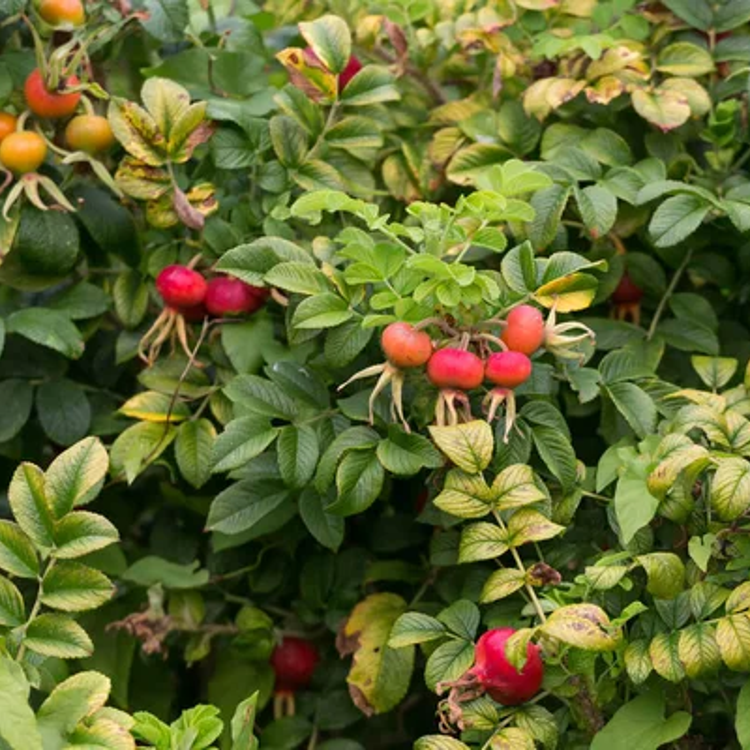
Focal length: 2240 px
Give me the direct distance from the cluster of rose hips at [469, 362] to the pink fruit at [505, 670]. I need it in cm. 10.7
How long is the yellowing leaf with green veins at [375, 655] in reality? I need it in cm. 4.5
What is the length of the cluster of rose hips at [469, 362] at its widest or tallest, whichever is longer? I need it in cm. 9.0
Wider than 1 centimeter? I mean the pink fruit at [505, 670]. Yes
